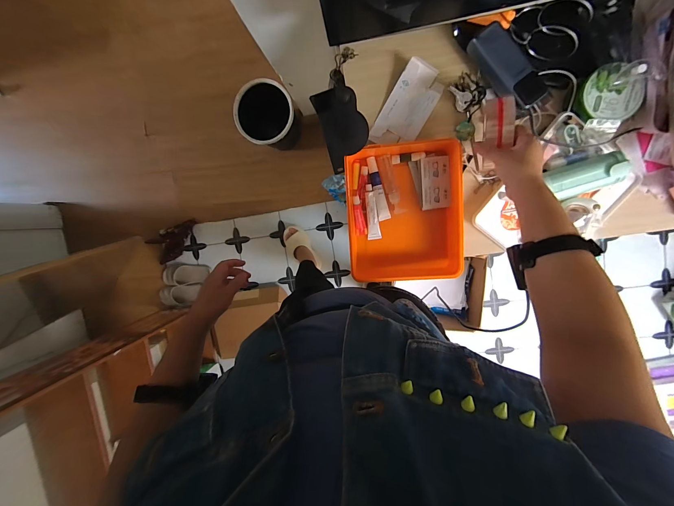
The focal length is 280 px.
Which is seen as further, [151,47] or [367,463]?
[151,47]

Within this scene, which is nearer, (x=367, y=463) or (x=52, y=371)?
(x=367, y=463)

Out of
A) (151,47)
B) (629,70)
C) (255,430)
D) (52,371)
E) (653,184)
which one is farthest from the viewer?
(151,47)

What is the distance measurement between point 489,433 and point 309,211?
1.227 metres

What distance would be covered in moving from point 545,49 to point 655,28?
145 mm

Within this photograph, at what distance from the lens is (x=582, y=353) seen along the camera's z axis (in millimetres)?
299

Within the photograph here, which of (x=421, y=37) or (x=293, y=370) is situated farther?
(x=421, y=37)

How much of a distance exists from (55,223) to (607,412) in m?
2.147

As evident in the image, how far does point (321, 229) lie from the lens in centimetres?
134.4

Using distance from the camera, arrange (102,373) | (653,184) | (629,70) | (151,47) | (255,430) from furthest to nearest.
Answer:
(151,47), (102,373), (653,184), (629,70), (255,430)

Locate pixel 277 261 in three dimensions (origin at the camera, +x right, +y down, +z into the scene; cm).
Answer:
(-29.7, 4.2, 142.3)

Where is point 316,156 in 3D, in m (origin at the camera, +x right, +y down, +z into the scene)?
(-0.096, -0.439, 1.295)

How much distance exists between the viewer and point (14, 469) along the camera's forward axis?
102.0 centimetres

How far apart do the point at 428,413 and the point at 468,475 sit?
0.036m

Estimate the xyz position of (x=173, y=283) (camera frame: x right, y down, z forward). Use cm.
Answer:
(-85.3, 16.0, 147.8)

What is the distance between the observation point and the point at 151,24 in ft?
4.281

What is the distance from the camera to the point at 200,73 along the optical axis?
1.382 m

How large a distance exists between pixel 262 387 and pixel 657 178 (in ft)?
2.499

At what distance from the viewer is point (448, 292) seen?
1.206 meters

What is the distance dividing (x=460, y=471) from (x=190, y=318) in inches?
16.24

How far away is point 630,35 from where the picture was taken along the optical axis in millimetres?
477

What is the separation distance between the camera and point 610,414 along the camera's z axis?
0.268 m

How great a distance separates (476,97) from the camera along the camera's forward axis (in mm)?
526
